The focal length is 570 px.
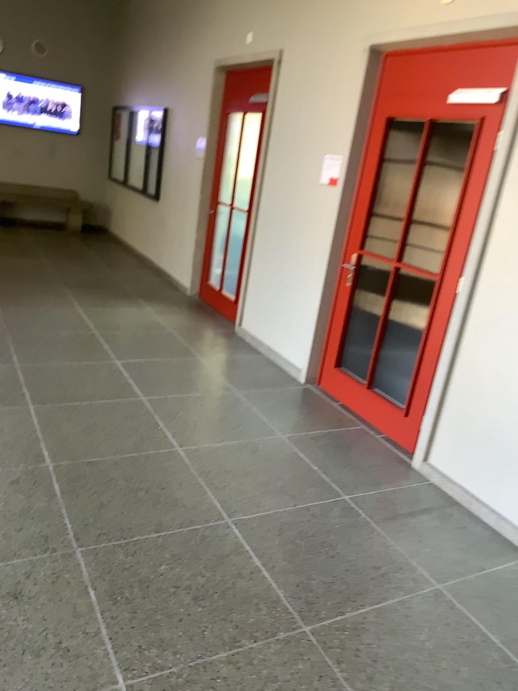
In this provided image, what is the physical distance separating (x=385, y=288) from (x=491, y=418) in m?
1.13

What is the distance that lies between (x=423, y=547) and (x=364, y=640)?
0.70 m

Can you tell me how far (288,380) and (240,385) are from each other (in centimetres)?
46

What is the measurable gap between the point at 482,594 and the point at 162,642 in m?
1.36

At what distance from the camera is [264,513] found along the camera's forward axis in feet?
8.96

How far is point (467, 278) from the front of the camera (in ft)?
10.3

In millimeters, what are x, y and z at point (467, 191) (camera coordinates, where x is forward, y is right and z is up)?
(3172, 1154, 809)

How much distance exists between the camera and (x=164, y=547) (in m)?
2.38

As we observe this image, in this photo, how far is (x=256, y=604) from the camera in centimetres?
217

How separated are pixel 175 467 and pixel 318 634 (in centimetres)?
119

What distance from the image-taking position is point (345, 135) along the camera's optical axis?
4.00 m

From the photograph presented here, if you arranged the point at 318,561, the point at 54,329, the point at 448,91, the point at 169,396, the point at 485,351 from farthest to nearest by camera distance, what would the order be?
the point at 54,329 → the point at 169,396 → the point at 448,91 → the point at 485,351 → the point at 318,561

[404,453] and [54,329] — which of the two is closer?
[404,453]

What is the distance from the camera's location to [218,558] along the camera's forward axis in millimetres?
2375

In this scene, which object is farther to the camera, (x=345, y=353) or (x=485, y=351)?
(x=345, y=353)

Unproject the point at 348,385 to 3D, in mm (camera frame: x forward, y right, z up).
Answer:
(4164, 654, -349)

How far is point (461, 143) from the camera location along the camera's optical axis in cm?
352

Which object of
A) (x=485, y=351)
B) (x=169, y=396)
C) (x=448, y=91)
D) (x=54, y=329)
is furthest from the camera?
(x=54, y=329)

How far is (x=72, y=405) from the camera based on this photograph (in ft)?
11.3

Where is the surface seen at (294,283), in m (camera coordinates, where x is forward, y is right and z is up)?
(4.67, 0.29, 0.44)

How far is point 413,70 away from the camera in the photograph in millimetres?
3572

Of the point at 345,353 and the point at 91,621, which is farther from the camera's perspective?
the point at 345,353

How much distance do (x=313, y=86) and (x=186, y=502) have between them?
327 centimetres
